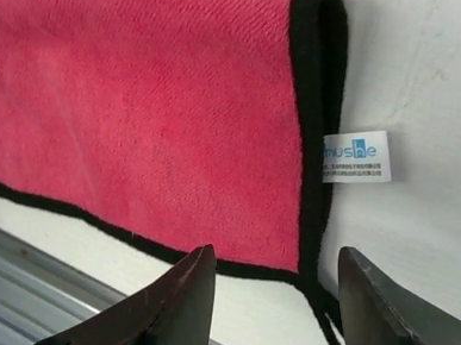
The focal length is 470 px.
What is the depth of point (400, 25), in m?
0.169
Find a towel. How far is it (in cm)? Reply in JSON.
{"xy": [153, 101], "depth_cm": 22.2}
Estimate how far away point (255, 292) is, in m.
0.248
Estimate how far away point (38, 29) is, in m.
0.225
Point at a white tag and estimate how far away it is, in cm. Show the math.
Pixel: (356, 157)
Edges: (324, 157), (388, 157)
Size in the image = 388 - 324 = 64 px
Actual size ≈ 2.7 cm
Distance = focal length · actual size / size in the image = 470 · 2.7 / 64 = 19.8 cm
